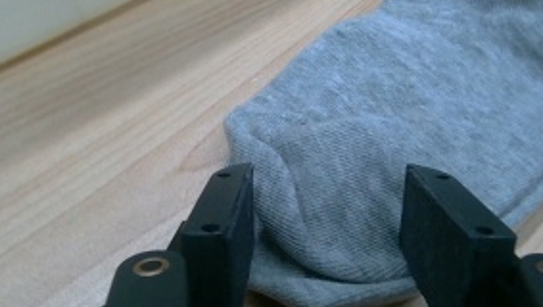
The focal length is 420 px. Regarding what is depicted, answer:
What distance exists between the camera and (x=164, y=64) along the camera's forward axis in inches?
6.07

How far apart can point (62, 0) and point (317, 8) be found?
0.094 meters

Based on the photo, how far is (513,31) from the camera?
134 mm

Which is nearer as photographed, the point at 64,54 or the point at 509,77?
the point at 509,77

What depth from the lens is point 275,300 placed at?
93 millimetres

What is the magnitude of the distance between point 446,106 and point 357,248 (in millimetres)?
51

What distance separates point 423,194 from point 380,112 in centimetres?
3.8

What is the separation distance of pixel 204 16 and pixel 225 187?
105 mm

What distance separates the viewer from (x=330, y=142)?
10.1cm

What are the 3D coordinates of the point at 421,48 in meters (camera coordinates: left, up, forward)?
(-0.046, 0.032, 0.129)

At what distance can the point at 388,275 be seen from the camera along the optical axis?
0.088m

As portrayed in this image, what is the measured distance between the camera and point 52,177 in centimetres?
12.7

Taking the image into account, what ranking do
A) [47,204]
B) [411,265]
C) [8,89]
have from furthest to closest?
[8,89] → [47,204] → [411,265]

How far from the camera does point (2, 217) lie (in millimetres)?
120

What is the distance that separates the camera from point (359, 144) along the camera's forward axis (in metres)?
0.100

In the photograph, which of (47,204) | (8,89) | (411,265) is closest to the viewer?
(411,265)

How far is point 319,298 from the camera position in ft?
0.284

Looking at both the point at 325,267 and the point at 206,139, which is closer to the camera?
the point at 325,267

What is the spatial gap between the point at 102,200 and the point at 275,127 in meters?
0.055

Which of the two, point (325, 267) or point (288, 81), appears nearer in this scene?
point (325, 267)

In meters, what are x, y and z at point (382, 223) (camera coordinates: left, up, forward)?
(-0.025, -0.016, 0.093)

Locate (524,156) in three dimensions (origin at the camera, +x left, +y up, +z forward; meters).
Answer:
(-0.065, -0.001, 0.104)
